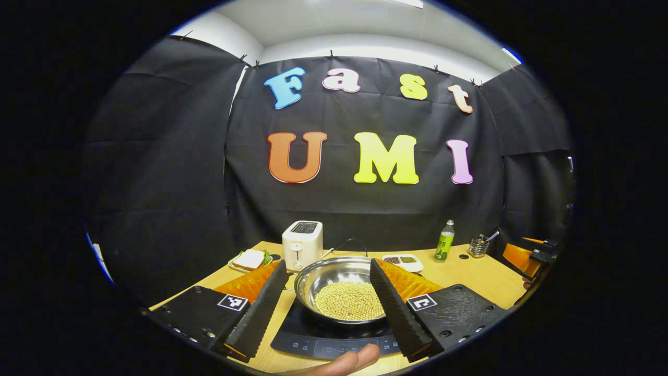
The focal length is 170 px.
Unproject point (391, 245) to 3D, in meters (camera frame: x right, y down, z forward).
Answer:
(0.328, 0.344, 0.847)

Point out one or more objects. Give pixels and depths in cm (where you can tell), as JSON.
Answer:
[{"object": "cooktop", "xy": [323, 334]}, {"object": "toaster", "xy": [301, 243], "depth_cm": 53.7}, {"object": "pot", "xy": [342, 287]}]

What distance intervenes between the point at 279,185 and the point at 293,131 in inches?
13.26

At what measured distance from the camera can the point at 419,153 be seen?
2.563 feet

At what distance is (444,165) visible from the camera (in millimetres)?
751

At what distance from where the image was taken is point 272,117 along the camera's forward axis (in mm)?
828

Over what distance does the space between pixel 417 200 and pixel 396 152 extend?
0.305 m

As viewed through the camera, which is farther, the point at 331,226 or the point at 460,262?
the point at 331,226

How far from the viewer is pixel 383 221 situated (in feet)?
2.724

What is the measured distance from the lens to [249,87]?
0.802 m

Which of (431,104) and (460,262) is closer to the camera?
(460,262)

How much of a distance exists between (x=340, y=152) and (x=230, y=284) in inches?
31.62

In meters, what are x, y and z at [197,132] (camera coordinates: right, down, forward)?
(-0.704, -0.349, 0.602)

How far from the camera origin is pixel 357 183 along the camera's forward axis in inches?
32.39

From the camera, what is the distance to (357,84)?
2.585 feet

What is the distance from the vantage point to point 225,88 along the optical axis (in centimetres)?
68.6

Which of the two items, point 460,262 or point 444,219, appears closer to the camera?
point 460,262

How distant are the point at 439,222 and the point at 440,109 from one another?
750 mm
